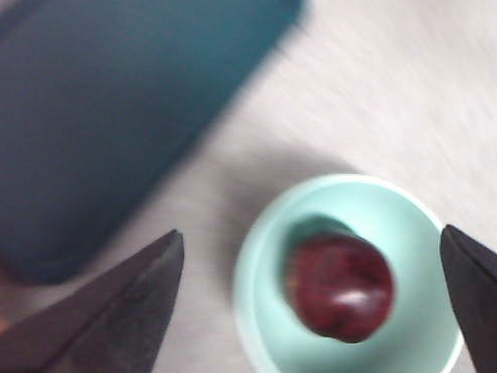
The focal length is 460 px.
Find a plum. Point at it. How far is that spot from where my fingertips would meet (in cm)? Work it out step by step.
Where the fingertips would meet: at (317, 240), depth ≈ 12.3 cm
Plum: at (339, 287), depth ≈ 23.6 cm
Forward = object depth - fingertip depth = 23.6 - 12.3 = 11.3 cm
Right of the fingertips ≈ 1.2 cm
Down from the fingertips ≈ 5.1 cm
Total distance = √(forward² + right² + down²) = √(11.3² + 1.2² + 5.1²) = 12.5 cm
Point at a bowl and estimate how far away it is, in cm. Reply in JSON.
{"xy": [413, 226], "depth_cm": 26.9}
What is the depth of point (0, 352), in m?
0.07
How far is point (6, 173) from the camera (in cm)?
27.7
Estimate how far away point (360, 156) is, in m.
0.32
